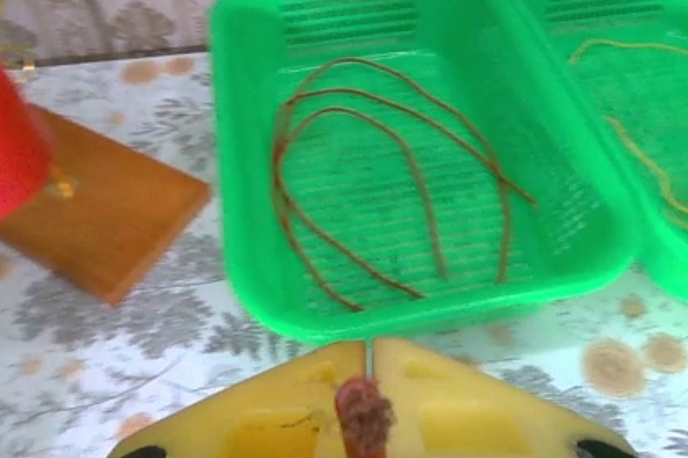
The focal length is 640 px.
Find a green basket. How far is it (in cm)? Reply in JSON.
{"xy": [431, 17], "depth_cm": 63.8}
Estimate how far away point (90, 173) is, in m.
0.536
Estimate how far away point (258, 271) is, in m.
0.384
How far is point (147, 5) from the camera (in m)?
0.648
